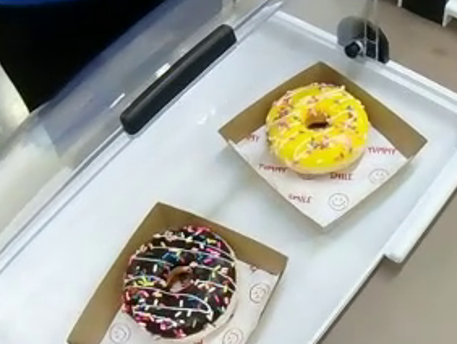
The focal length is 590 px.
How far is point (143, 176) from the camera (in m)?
0.535
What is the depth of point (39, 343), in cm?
45.7
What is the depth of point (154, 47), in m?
0.363
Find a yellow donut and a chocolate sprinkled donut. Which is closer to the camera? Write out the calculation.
Yellow donut: at (318, 124), depth: about 54.1 cm
Chocolate sprinkled donut: at (180, 278), depth: about 44.4 cm
Depths: 44.4 < 54.1
Answer: chocolate sprinkled donut
